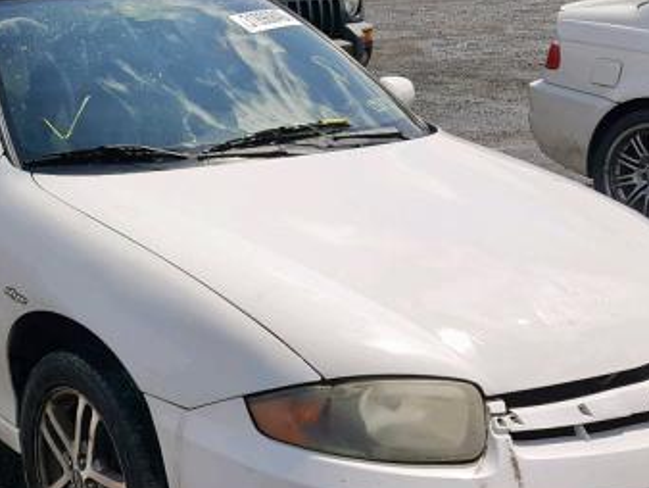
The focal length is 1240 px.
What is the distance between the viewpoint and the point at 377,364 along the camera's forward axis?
8.98ft

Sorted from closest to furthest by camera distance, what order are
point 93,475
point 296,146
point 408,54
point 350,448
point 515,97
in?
point 350,448
point 93,475
point 296,146
point 515,97
point 408,54

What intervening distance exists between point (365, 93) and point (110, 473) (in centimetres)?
187

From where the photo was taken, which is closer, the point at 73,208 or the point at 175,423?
the point at 175,423

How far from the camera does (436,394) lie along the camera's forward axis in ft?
8.93

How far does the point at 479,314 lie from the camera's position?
2.96 metres

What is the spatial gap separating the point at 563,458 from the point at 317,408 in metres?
0.54

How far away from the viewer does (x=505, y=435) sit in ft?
8.94

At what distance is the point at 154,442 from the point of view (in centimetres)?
296

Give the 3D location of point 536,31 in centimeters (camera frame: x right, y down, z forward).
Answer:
(297, -298, 1794)

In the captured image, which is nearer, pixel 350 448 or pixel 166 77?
pixel 350 448

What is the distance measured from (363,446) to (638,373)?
2.38 feet

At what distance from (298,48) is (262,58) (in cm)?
23

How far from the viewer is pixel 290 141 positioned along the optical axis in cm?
396

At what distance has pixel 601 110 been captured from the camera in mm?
7269

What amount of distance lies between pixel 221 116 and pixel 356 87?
0.69 m

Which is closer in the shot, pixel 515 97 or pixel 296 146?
pixel 296 146

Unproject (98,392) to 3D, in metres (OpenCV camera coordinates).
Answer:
(-0.56, 0.37, 3.04)

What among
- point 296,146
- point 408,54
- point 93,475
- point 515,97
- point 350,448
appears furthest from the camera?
point 408,54

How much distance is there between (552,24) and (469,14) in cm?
159

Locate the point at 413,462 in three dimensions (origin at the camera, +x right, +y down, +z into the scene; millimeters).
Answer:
(191, 468, 2670)

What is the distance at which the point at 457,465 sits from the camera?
8.78 feet

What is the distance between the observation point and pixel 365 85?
4523 mm
